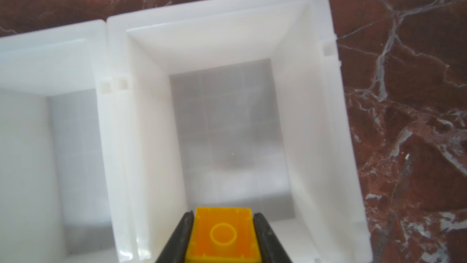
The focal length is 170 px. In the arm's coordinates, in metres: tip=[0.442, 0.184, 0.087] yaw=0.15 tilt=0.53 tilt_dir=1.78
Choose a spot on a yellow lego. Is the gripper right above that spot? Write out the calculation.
Yellow lego: pixel (223, 251)
Spot straight below the gripper: (219, 220)
Gap right in the image ≈ 0.003 m
Gap up in the image ≈ 0.000 m
Image right, in the arm's axes = (cos(yaw), sin(yaw)) = (cos(0.15), sin(0.15)) = (0.989, 0.149)
Image up, in the arm's axes = (-sin(yaw), cos(yaw)) = (-0.149, 0.989)
Move = gap right × image right + gap up × image up = 0.003 × (0.989, 0.149) + 0.000 × (-0.149, 0.989) = (0.003, 0.000) m
Target = tip + move = (0.442, 0.184) + (0.003, 0.000) = (0.445, 0.184) m
Length of the move = √(0.003² + 0.000²) = 0.003 m
Lined up (within 0.02 m)? 0.003 < 0.02, so yes
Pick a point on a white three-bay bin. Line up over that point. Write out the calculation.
White three-bay bin: pixel (154, 113)
Spot straight below the gripper: (219, 220)
Gap right in the image ≈ -0.043 m
Gap up in the image ≈ 0.056 m
Image right, in the arm's axes = (cos(yaw), sin(yaw)) = (cos(0.15), sin(0.15)) = (0.989, 0.149)
Image up, in the arm's axes = (-sin(yaw), cos(yaw)) = (-0.149, 0.989)
Move = gap right × image right + gap up × image up = -0.043 × (0.989, 0.149) + 0.056 × (-0.149, 0.989) = (-0.051, 0.049) m
Target = tip + move = (0.442, 0.184) + (-0.051, 0.049) = (0.391, 0.233) m
Length of the move = √((-0.051)² + 0.049²) = 0.071 m
Lined up to begin with (within 0.02 m)? 0.071 ≥ 0.02, so no
